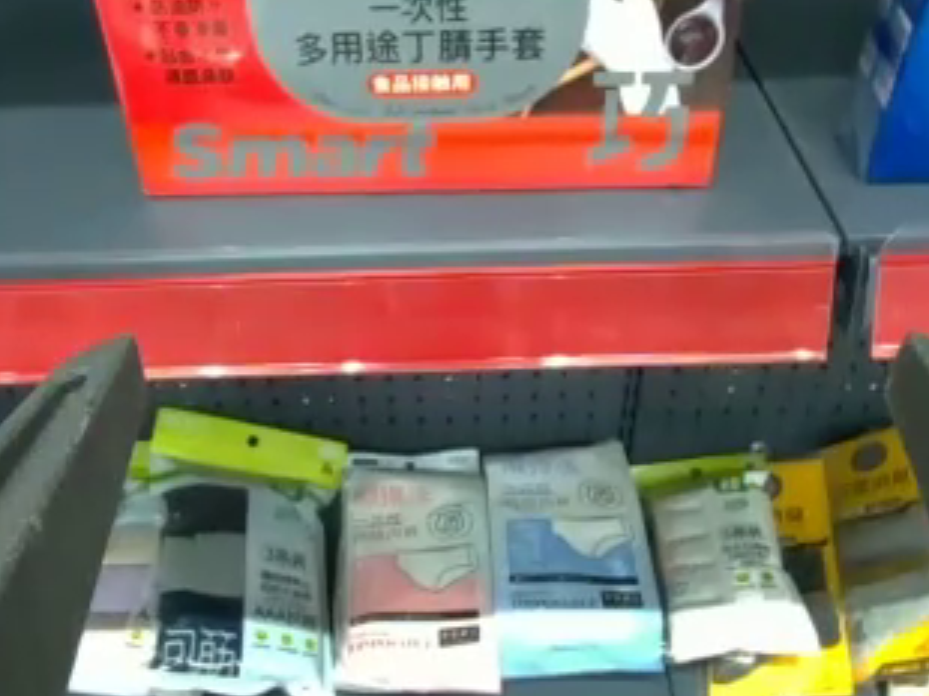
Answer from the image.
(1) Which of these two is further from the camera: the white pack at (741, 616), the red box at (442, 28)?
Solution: white pack
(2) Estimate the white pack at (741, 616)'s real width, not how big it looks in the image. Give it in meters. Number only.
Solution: 0.095
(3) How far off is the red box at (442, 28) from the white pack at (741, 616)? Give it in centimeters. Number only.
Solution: 51.8
